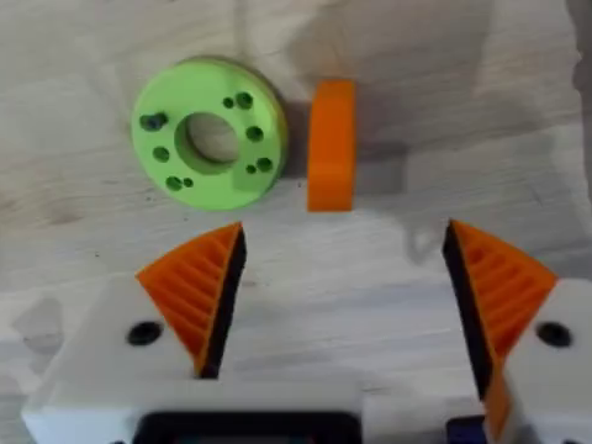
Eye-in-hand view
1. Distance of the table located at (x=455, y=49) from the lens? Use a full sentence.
The table located at (x=455, y=49) is at a depth of 0.238 m.
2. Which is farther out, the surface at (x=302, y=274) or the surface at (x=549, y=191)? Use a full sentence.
Ranking the surface at (x=302, y=274) and the surface at (x=549, y=191) by depth, the farther comes out as the surface at (x=302, y=274).
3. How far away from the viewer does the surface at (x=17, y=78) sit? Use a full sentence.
From the viewpoint of this photo, the surface at (x=17, y=78) is 0.283 m away.
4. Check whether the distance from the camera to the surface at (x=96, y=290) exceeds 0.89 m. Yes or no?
no
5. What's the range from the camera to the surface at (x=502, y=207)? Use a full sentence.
The estimated depth of the surface at (x=502, y=207) from the camera is 0.276 m.
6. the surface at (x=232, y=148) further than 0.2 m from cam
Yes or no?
yes
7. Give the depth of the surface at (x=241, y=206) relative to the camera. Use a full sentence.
Relative to the camera, the surface at (x=241, y=206) sits at a depth of 0.280 m.
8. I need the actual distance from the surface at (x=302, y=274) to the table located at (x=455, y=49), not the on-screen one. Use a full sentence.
A straight line from the surface at (x=302, y=274) to the table located at (x=455, y=49) would be 0.177 m long.
